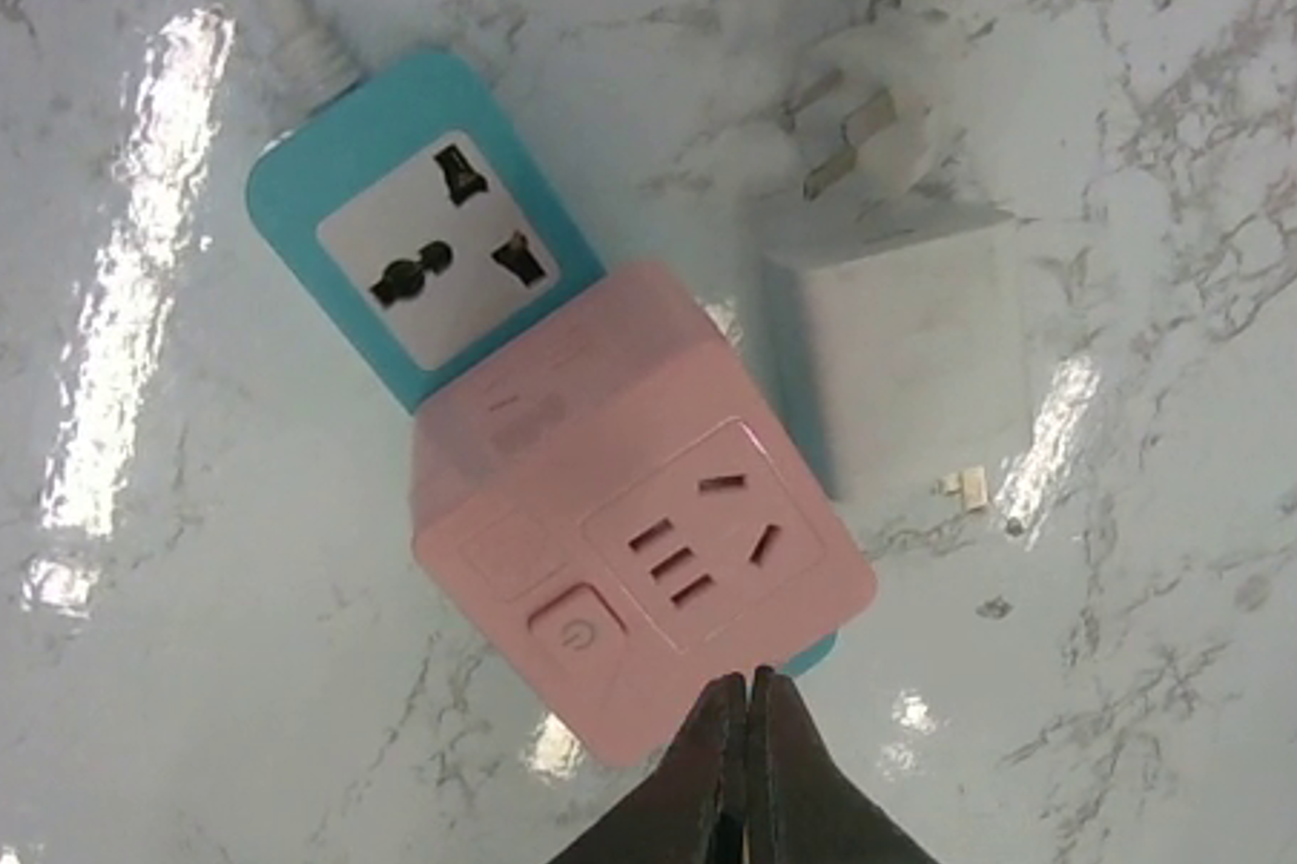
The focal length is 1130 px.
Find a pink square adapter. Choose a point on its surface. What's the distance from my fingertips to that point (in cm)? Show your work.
Where the fingertips would meet: pixel (747, 704), depth ~ 14.9 cm
Pink square adapter: pixel (618, 509), depth ~ 17.7 cm
Ahead = object depth - fingertip depth = 17.7 - 14.9 = 2.8 cm
Right of the fingertips ~ -2.1 cm
Down from the fingertips ~ -2.7 cm
Straight-line distance = sqrt(ahead**2 + right**2 + down**2) = sqrt(2.8**2 + (-2.1)**2 + (-2.7)**2) = 4.4 cm
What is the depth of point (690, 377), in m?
0.172
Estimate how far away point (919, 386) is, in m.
0.253
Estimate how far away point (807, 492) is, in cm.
18.6
